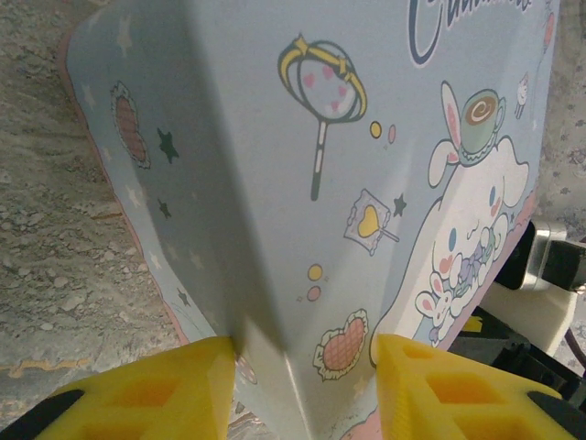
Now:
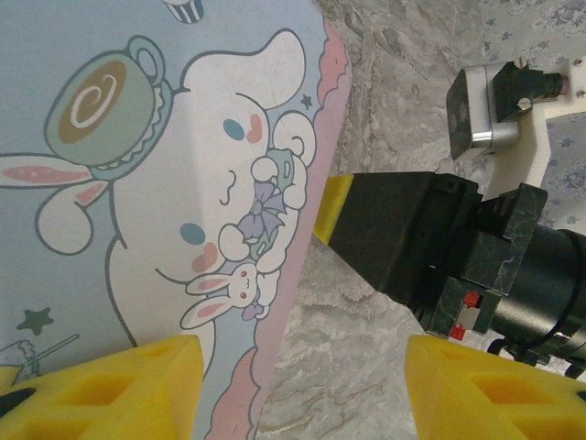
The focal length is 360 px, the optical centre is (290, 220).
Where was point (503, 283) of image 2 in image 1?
out of view
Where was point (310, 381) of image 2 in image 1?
hidden
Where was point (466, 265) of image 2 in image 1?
moved
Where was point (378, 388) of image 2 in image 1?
hidden
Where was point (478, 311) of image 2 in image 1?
moved
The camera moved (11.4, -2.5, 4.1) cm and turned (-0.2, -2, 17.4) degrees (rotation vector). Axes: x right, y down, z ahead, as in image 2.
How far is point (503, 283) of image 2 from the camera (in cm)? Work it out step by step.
Match in image 1: out of view, so can't triangulate
Depth by eye: about 11.4 cm
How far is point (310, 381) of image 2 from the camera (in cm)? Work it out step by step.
Match in image 1: hidden, so can't triangulate
Depth by eye: about 24.0 cm
